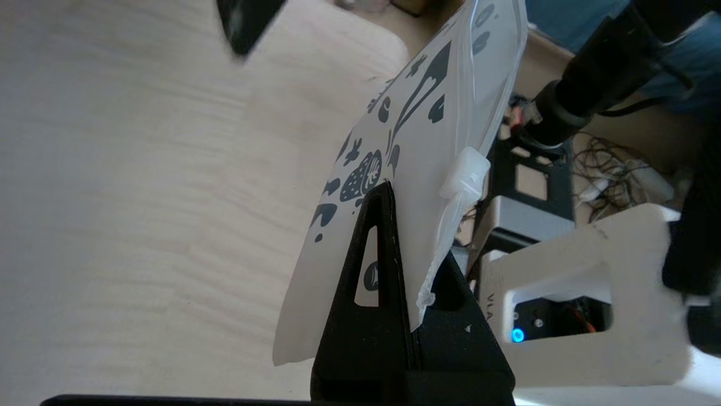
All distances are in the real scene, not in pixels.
The spot at pixel [314, 21] lies at a distance from the spot at pixel [40, 282] of about 28.0 cm.
The spot at pixel [40, 282] lies at roughly 19.1 cm from the camera.
The camera sees the spot at pixel [19, 307] at a depth of 18.4 cm.
The distance between the camera and the spot at pixel [543, 186] comes out to 57.9 cm.
